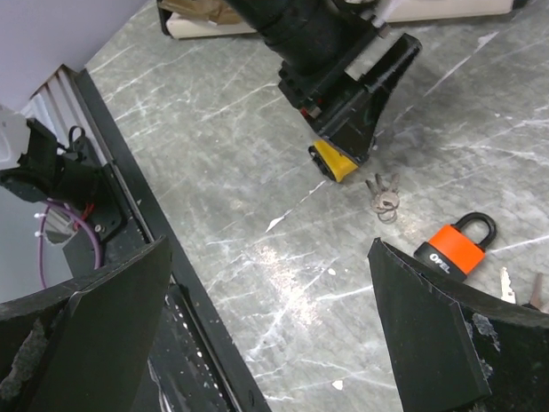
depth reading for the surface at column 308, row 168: 41 cm
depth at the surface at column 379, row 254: 13 cm
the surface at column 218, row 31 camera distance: 51 cm
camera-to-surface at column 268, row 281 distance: 39 cm
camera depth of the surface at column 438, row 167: 35 cm
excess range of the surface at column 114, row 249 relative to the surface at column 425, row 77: 11 cm
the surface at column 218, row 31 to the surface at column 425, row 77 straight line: 30 cm
